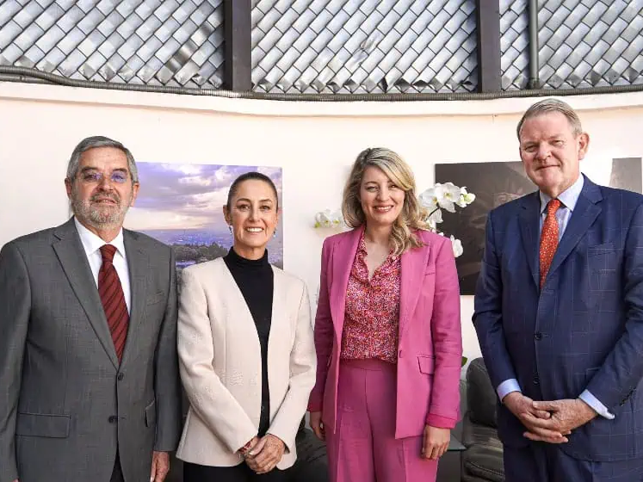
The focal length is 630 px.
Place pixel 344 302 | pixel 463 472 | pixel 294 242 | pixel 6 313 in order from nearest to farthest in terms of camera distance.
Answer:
1. pixel 6 313
2. pixel 344 302
3. pixel 463 472
4. pixel 294 242

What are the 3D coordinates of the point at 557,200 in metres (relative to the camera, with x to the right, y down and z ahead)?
(0.76, -0.13, 2.04)

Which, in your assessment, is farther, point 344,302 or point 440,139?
point 440,139

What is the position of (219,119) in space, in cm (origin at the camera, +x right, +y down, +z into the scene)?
(-63, -75, 392)

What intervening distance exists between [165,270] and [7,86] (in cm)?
184

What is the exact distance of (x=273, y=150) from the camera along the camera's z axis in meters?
4.04

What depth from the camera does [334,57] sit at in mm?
4167

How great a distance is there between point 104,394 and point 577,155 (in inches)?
65.7

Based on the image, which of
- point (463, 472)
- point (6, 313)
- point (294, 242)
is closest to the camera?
point (6, 313)

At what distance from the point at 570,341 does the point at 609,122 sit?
2595mm

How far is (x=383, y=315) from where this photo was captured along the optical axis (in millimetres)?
2223

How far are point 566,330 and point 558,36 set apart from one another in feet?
9.77

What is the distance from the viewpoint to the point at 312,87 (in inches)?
162

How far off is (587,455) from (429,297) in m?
0.69

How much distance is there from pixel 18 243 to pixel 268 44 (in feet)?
8.38

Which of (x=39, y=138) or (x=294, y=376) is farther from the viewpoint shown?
(x=39, y=138)

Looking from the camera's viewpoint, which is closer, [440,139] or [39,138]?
[39,138]

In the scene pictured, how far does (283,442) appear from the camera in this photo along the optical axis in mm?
2101

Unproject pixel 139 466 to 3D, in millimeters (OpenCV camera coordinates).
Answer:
(-595, 734, 2073)

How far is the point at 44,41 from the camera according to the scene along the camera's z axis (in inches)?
142

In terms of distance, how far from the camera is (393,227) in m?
2.33

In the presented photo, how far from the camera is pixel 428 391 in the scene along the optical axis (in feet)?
7.15

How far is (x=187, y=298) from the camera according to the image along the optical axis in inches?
86.2
